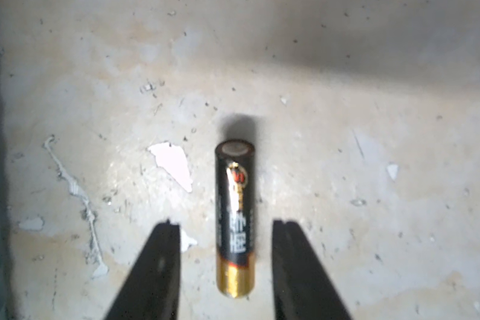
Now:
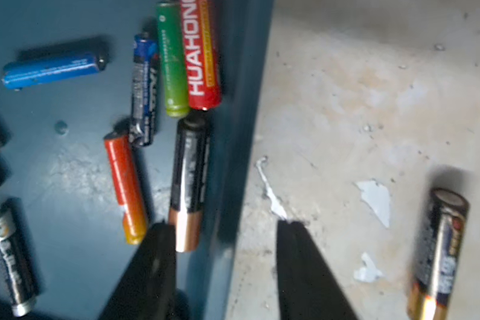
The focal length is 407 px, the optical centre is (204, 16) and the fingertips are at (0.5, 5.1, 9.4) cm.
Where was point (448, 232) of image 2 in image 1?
[233, 186]
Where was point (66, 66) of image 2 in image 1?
out of view
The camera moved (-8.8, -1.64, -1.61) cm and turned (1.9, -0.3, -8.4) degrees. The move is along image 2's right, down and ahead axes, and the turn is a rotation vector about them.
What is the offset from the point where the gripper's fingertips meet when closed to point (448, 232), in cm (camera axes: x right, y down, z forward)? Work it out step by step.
Same point in image 1: (233, 186)
Lens distortion: small
Corrected for the turn = (233, 186) rotated by (-1.9, 0.3, 8.4) degrees = (209, 205)
Parallax in x = 209 - 448 = -239 px
Pixels from centre = 209 - 204 = 5 px
Depth = (focal length * move right - pixels from centre * move ahead) / parallax = (407 * (-8.8) - 5 * (-1.61)) / (-239) = (-3581.6 - (-8.05)) / (-239) = -3573.55 / (-239) = 15.0 cm
Right of the camera ~ 9.0 cm
Down from the camera ~ 7.4 cm
Offset = (right, down, depth) - fingertips = (9.0, 7.4, 15.0) - (0.5, 5.1, 9.4) = (8.5, 2.3, 5.6) cm
Between the fingers? no
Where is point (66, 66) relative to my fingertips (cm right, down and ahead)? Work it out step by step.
Same point in image 1: out of view, so can't triangulate
Estimated depth ~ 16.2 cm
Right of the camera = (x - centre x) * depth / focal length = (66 - 204) * 16.2 / 407 = -5.5 cm
Down from the camera = (y - centre y) * depth / focal length = (66 - 16) * 16.2 / 407 = 2.0 cm
Offset = (right, down, depth) - fingertips = (-5.5, 2.0, 16.2) - (0.5, 5.1, 9.4) = (-6.0, -3.1, 6.8) cm
Between the fingers? no
